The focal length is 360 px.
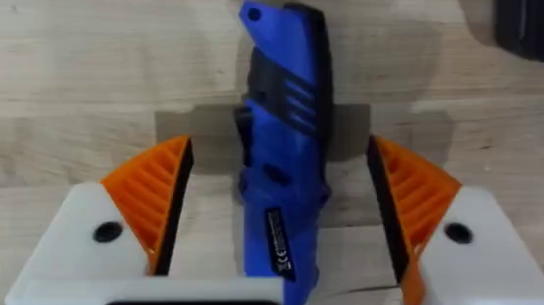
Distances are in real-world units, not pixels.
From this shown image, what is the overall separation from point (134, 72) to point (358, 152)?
15.4 centimetres

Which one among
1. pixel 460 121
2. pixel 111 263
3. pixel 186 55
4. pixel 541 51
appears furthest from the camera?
pixel 460 121

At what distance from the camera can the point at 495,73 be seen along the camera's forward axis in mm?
231

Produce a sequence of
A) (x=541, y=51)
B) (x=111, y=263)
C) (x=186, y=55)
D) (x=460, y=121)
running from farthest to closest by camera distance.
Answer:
(x=460, y=121), (x=186, y=55), (x=541, y=51), (x=111, y=263)

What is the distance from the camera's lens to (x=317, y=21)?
0.19 m

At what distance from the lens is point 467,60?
0.23 m

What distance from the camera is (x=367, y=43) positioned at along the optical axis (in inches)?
8.69

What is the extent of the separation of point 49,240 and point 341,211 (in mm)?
181

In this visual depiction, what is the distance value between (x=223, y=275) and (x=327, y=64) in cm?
17.2

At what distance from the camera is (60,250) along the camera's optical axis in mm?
132

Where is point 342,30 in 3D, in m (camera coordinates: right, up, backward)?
(0.043, 0.075, -0.218)

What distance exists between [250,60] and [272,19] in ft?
0.14

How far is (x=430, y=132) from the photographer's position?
242 millimetres

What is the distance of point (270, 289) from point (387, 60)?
0.17 meters

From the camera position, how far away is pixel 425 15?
0.22m

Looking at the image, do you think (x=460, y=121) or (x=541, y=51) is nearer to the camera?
(x=541, y=51)

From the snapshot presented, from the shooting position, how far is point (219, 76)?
0.22m

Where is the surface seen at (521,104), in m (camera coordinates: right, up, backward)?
(0.169, 0.033, -0.239)

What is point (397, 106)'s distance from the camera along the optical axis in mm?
235

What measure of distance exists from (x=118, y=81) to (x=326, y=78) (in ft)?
0.42

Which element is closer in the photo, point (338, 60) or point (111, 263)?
point (111, 263)

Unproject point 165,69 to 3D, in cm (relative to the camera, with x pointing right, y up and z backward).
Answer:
(-6.5, 5.1, -22.0)

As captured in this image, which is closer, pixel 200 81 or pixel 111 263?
pixel 111 263
